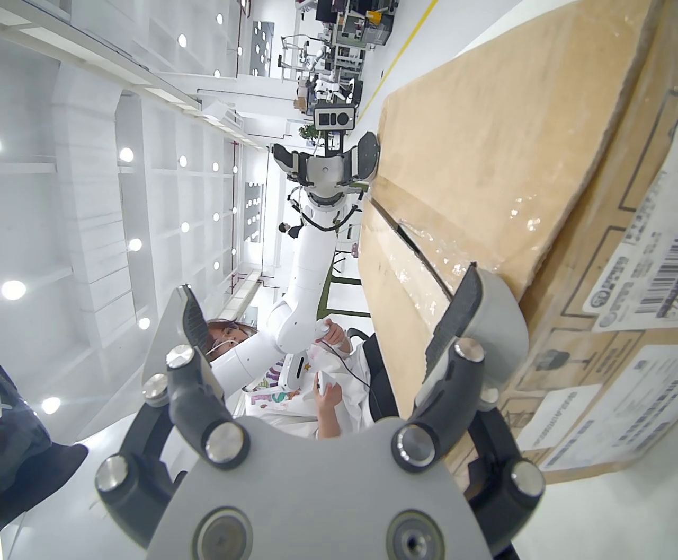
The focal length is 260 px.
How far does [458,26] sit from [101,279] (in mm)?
5699

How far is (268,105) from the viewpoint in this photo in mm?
5439

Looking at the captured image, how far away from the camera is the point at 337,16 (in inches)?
137.20

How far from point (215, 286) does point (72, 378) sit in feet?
11.971

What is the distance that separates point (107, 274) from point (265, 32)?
6.363m

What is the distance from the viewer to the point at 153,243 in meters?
4.979

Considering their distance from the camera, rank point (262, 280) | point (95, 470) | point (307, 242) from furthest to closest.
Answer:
point (262, 280) → point (307, 242) → point (95, 470)

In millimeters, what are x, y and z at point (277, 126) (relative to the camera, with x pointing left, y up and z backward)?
(1414, 3787, -6673)

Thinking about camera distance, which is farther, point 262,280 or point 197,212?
point 262,280

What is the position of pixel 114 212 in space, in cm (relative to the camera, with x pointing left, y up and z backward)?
(373.8, 97.0, -423.1)

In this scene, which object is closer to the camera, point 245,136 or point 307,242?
point 307,242

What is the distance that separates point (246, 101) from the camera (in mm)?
5452

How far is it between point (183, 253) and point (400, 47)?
18.686ft

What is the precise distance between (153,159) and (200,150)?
4.991 ft

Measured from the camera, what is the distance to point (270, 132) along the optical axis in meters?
6.802

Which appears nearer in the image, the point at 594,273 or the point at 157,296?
the point at 594,273

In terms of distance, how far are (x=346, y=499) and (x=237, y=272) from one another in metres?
7.899

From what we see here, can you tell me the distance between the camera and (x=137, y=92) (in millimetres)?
4316

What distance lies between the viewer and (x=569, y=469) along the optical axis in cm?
14.1

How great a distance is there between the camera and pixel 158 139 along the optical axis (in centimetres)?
488.8

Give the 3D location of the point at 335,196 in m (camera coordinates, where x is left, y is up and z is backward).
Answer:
(-0.008, 0.124, -0.438)

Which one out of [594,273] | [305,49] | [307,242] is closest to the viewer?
[594,273]

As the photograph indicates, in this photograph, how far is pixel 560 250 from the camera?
3.04 inches
